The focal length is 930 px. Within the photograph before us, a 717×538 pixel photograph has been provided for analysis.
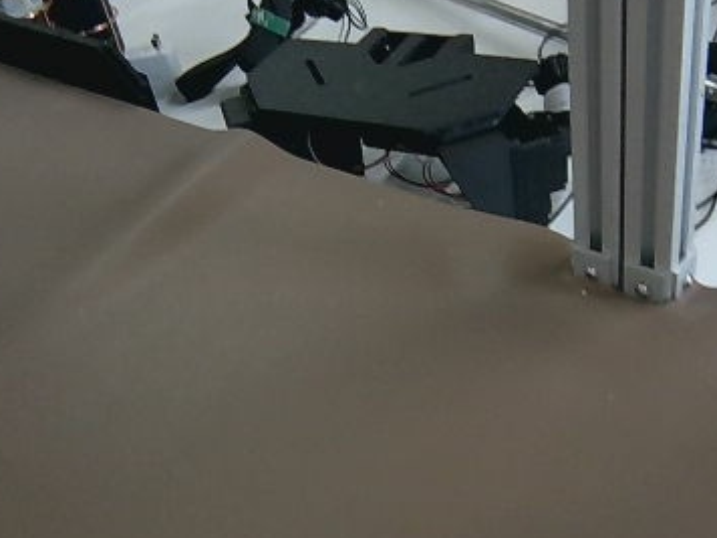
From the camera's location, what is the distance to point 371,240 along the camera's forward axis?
2.101 ft

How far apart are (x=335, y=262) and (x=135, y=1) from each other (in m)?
0.862

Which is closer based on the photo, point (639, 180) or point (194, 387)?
point (639, 180)

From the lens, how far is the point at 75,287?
663 mm

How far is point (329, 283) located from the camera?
61.4 centimetres

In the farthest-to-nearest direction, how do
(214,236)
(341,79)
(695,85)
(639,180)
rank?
(341,79)
(214,236)
(639,180)
(695,85)

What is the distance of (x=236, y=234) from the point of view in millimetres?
677

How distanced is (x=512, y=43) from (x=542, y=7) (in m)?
0.096

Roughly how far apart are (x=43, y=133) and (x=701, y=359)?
2.025 feet

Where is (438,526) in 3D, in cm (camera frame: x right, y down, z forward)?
(3.9, 12.7, 45.1)

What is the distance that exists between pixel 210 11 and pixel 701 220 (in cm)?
76.8

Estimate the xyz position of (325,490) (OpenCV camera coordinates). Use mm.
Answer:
(-17, 115, 481)

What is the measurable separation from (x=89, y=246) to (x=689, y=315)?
429 mm

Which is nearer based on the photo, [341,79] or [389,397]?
[389,397]

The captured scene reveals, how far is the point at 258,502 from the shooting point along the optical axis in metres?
0.484

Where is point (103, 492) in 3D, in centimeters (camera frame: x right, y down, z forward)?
(-13.9, 12.2, 51.0)

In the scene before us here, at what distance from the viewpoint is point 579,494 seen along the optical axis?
1.476 ft

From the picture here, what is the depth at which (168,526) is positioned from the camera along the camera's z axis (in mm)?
483

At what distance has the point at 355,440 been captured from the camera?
1.654ft

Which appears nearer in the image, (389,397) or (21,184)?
(389,397)

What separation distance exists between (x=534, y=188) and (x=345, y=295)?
212 millimetres

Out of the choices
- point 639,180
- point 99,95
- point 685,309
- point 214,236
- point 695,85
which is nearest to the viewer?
point 695,85

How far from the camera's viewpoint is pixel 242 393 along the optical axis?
1.801ft
